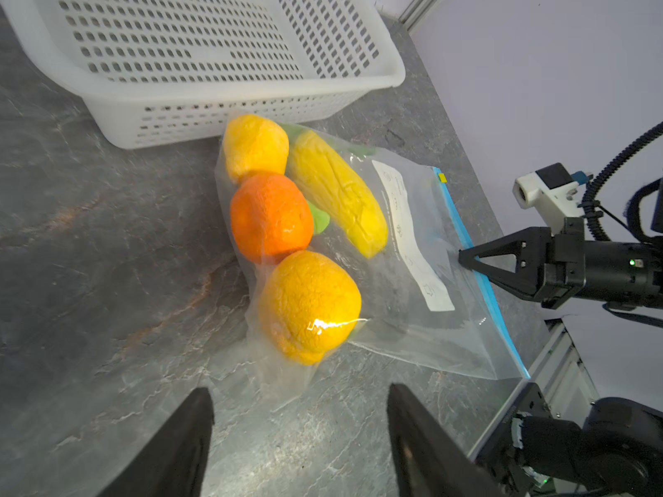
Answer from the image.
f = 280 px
If you had to point to where the white perforated basket at (x=161, y=63) isn't, would you point left or right of centre?
Answer:
right
Would the white perforated basket at (x=161, y=63) be cut away before the middle if you cropped the photo bit by bit from its right side?
Answer:
no
